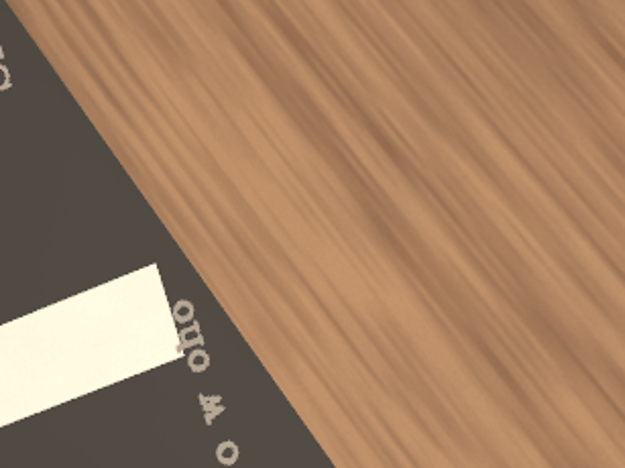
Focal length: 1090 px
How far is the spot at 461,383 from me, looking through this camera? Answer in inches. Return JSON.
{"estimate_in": 9.1}
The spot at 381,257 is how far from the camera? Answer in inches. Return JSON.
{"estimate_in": 9.4}
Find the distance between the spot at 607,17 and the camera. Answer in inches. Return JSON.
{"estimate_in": 9.3}
